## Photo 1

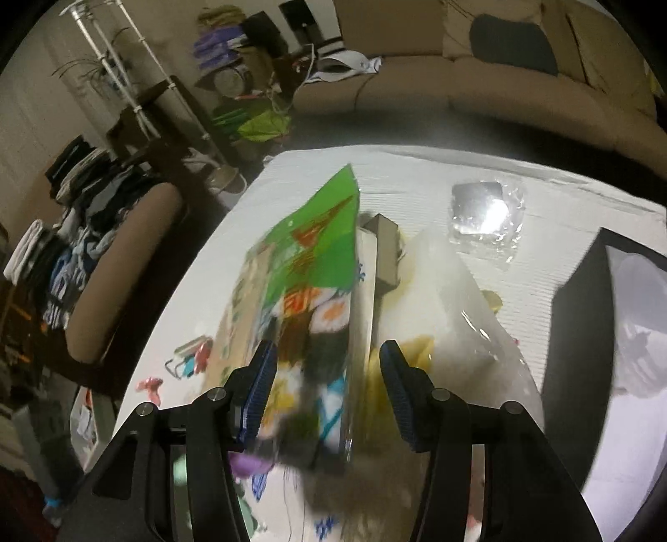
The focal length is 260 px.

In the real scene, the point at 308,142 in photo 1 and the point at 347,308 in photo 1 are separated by one hundred four centimetres, point to point.
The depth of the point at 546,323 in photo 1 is nineteen centimetres.
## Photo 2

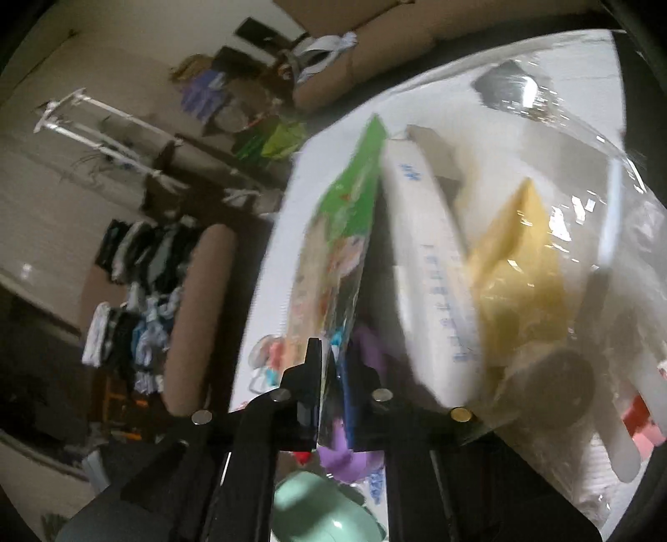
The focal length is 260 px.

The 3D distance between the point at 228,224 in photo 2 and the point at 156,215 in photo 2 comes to sixty-seven centimetres.
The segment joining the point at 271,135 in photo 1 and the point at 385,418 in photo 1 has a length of one hundred thirty centimetres.
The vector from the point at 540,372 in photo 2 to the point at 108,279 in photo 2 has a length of one hundred forty centimetres.
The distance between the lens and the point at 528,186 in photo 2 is seven centimetres.
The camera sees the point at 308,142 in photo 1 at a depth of one hundred one centimetres.
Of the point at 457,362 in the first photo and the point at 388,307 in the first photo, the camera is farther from the point at 388,307 in the first photo.
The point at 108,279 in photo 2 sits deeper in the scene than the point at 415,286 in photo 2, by seventy-nine centimetres.
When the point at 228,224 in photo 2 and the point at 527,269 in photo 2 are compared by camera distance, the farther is the point at 228,224 in photo 2.
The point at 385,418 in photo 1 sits thirteen centimetres from the camera.
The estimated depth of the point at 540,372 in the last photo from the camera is seven centimetres.
